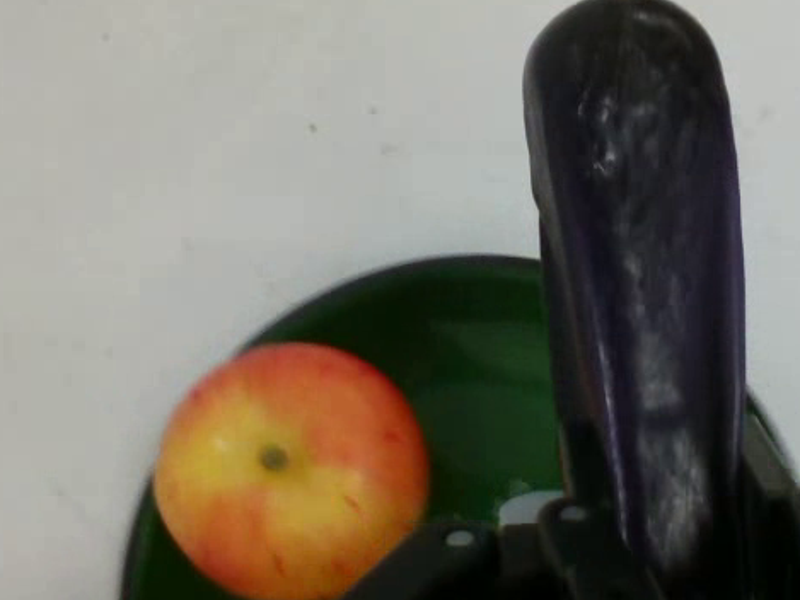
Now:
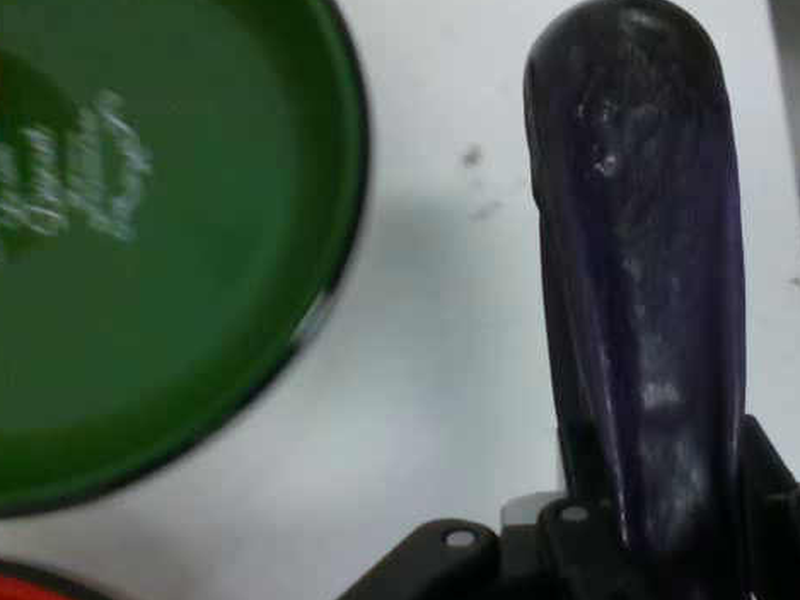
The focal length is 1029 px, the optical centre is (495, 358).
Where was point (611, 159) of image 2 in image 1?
moved
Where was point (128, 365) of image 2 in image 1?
out of view
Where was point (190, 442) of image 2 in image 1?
out of view
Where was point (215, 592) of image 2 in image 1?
out of view
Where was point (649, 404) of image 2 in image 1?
moved
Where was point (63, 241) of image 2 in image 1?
out of view
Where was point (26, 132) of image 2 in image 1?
hidden
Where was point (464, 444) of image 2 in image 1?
out of view
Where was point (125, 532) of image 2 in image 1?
out of view
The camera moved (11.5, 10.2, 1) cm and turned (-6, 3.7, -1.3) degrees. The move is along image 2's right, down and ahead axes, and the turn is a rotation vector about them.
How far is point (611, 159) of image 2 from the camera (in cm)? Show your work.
Same point in image 1: it moved, so can't triangulate
Estimated depth ≈ 17.5 cm
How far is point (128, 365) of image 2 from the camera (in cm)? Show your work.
Same point in image 1: out of view, so can't triangulate
Estimated depth ≈ 32.8 cm
